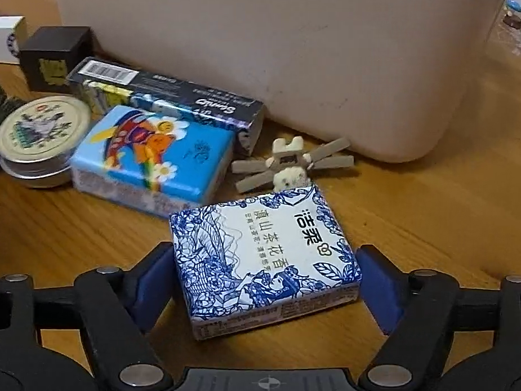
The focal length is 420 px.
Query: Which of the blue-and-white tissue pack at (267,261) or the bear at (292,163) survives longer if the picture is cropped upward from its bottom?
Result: the bear
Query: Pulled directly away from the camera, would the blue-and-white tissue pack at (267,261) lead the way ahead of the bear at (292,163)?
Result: no
